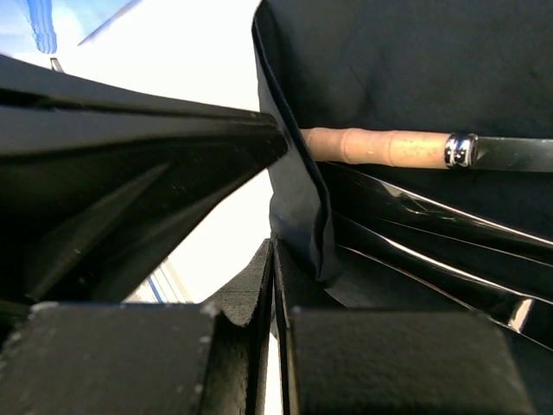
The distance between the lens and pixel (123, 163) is 8.3 centimetres.
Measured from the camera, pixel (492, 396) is 2.9 centimetres away.
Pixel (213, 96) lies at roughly 18.7 centimetres from the camera.
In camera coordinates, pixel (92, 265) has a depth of 10.5 centimetres.
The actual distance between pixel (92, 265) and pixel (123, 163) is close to 4.2 centimetres.
